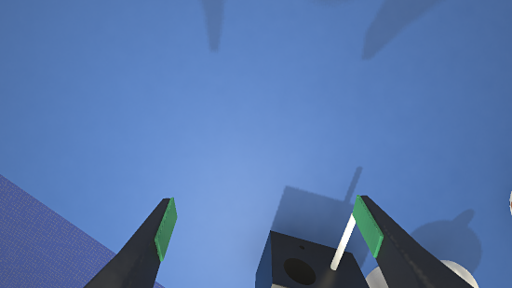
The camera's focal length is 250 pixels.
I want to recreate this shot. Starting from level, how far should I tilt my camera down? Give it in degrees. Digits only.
75
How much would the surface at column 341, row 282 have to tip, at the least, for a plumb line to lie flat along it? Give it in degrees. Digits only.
0
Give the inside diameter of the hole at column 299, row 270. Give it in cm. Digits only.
3
